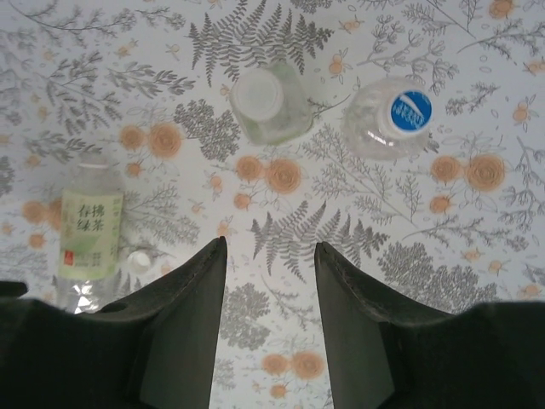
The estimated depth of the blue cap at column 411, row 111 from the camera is 8.0in.
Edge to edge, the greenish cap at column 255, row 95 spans 1.3in.
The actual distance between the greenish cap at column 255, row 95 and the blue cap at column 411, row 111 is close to 3.9in.
